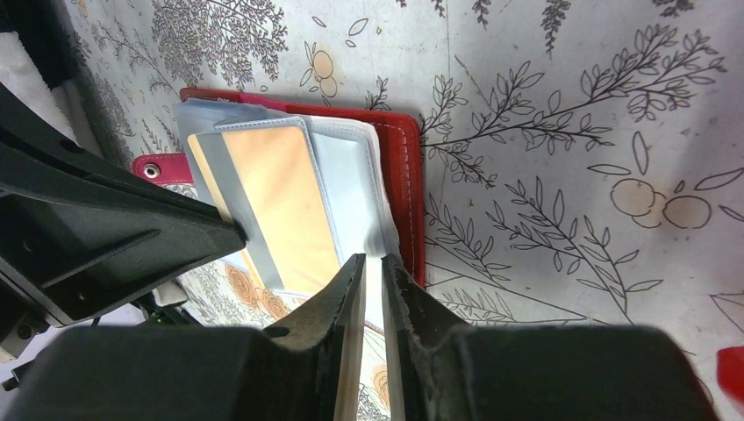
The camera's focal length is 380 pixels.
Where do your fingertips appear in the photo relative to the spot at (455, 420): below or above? above
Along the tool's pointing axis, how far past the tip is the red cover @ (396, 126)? 1.8cm
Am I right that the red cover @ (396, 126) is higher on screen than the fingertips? yes
